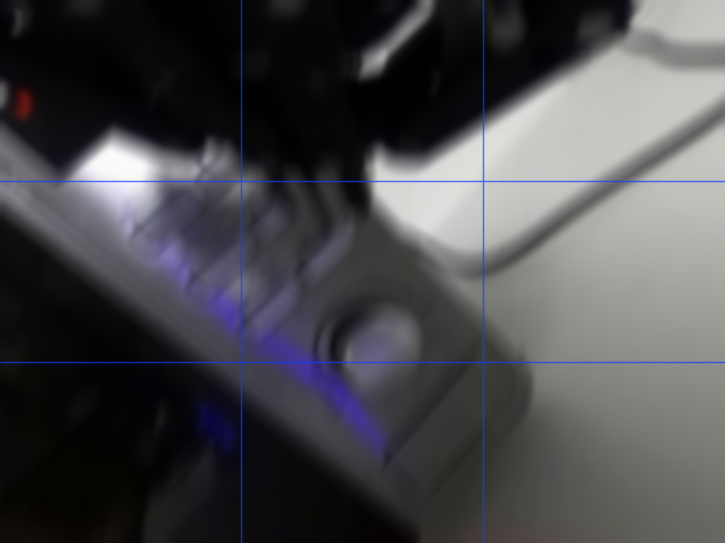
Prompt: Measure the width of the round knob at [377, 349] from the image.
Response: 3.4 centimeters

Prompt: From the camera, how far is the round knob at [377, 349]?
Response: 19.4 centimeters

